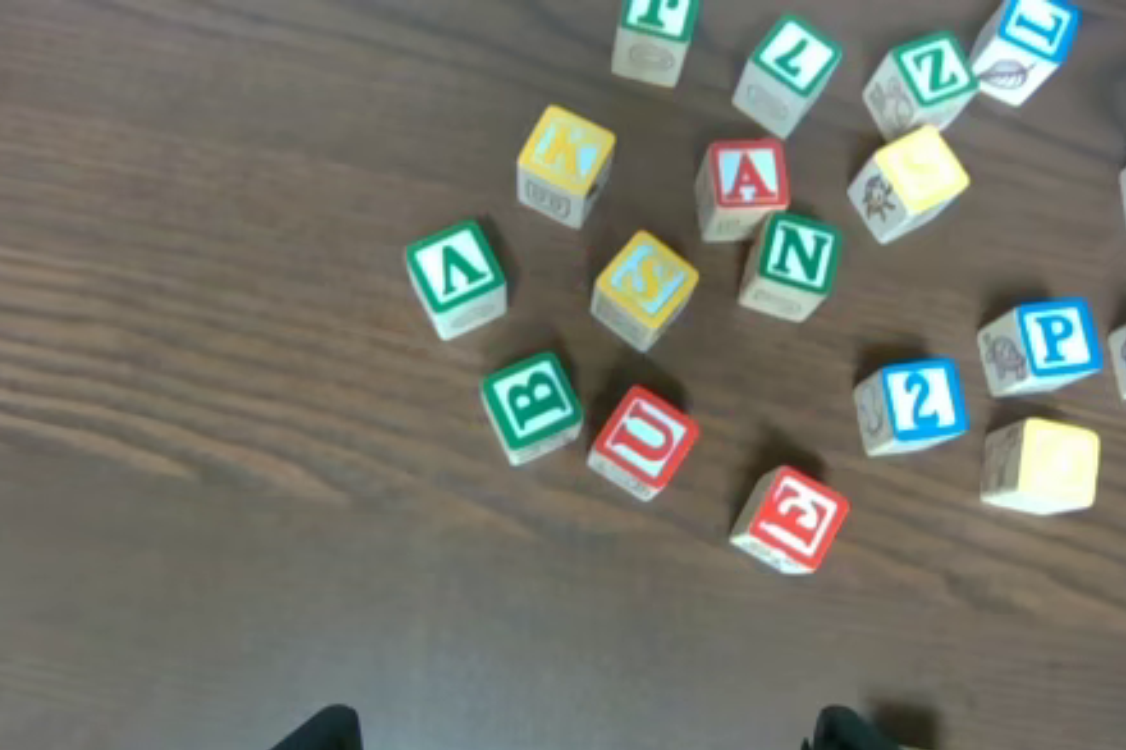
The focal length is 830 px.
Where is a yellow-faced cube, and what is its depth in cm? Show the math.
Location: (566, 152)
Endpoints: (542, 210), (587, 121)
Apparent size = √((587 − 542)² + (210 − 121)²) = 100 px
Real size ≈ 3.9 cm
Distance = focal length × real size / apparent size = 830 × 3.9 / 100 = 32.4 cm
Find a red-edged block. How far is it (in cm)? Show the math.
Location: (648, 438)
Endpoints: (617, 485), (668, 405)
Apparent size = √((668 − 617)² + (485 − 405)²) = 95 px
Real size ≈ 3.5 cm
Distance = focal length × real size / apparent size = 830 × 3.5 / 95 = 30.6 cm
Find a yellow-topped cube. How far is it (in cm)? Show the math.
Location: (1040, 451)
Endpoints: (1041, 421), (1041, 513)
Apparent size = 513 − 421 = 92 px
Real size ≈ 3.5 cm
Distance = focal length × real size / apparent size = 830 × 3.5 / 92 = 31.6 cm
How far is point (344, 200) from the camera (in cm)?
34.7
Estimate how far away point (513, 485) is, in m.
0.330
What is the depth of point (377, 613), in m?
0.318
